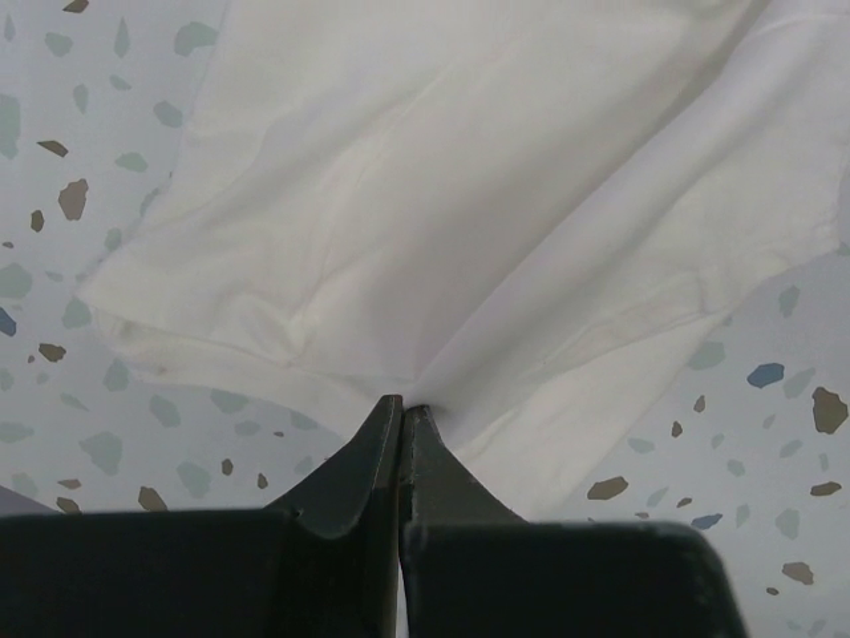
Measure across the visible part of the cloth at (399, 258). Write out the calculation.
True size: about 30.2 cm
Opposite edges: (109, 258), (810, 258)
Size in the image = 810 - 109 = 701 px
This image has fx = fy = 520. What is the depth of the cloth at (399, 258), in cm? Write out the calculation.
Distance from the camera = focal length * true size / size in the image = 520 * 30.2 / 701 = 22.4 cm
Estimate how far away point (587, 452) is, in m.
0.248
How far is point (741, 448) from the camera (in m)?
0.249
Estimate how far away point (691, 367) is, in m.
0.234
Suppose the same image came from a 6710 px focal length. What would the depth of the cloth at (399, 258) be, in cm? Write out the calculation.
Distance from the camera = focal length * true size / size in the image = 6710 * 30.2 / 701 = 289.1 cm
